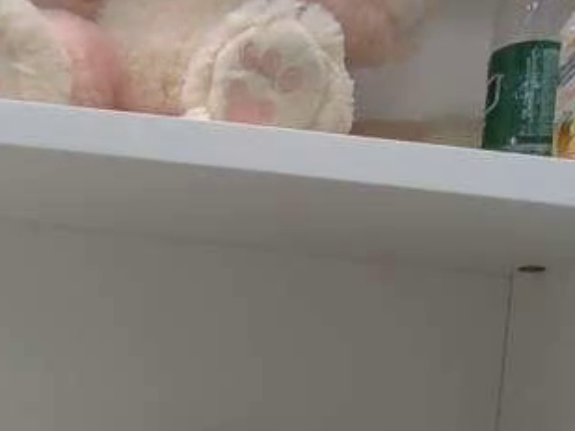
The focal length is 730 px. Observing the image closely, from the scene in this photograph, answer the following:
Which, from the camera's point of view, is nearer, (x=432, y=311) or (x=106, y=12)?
(x=106, y=12)

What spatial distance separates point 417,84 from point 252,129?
0.278 metres

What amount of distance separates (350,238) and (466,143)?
9.9cm

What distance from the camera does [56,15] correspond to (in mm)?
352

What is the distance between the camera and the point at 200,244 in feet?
1.676

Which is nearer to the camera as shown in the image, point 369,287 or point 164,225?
point 164,225

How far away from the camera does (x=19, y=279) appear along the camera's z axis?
0.504 metres

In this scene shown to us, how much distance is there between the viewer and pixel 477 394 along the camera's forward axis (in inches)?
19.82

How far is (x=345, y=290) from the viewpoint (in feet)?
1.677

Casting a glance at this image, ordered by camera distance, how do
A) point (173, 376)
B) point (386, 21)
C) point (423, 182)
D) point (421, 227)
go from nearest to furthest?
1. point (423, 182)
2. point (421, 227)
3. point (386, 21)
4. point (173, 376)

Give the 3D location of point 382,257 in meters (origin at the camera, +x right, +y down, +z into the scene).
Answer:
(0.062, 0.028, 0.484)

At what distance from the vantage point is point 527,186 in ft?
0.921

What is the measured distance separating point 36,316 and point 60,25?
0.769 ft

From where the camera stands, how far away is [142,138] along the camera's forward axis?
278 millimetres

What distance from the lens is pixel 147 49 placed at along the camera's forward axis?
38.1 centimetres

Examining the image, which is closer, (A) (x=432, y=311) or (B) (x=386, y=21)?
(B) (x=386, y=21)

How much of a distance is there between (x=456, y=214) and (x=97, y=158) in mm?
153

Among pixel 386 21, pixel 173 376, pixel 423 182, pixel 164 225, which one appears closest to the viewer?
pixel 423 182

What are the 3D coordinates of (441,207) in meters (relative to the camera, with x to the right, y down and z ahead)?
(0.063, -0.003, 0.306)

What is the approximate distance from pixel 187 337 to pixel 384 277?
144 mm

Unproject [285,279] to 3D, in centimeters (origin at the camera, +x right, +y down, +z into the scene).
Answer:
(-0.2, 4.6, 51.1)

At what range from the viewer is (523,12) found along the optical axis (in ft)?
1.305

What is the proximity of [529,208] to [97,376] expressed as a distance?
32.5cm
